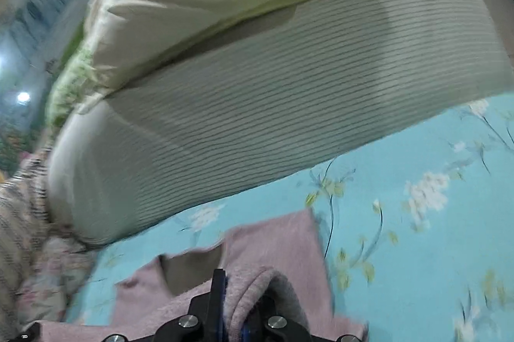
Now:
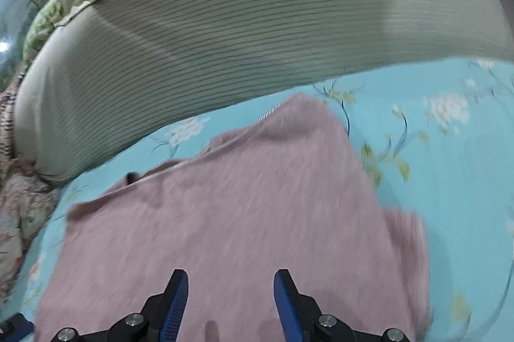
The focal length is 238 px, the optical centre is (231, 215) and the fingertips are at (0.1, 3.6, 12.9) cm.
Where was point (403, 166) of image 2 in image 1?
[369, 270]
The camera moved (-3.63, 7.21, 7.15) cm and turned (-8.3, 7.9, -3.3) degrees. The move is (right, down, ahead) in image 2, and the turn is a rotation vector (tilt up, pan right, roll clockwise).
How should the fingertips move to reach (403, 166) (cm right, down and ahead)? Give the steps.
Match in image 1: (369, 270)
Lens distortion: too large to triangulate
Estimated depth ≈ 15.5 cm
Right of the camera ≈ 14.2 cm
Down from the camera ≈ -4.1 cm
From the fingertips = (right, down, depth) − fingertips = (14.2, -4.1, 15.5) − (0.1, 3.6, 12.9) = (14.1, -7.7, 2.6) cm
Between the fingers? no
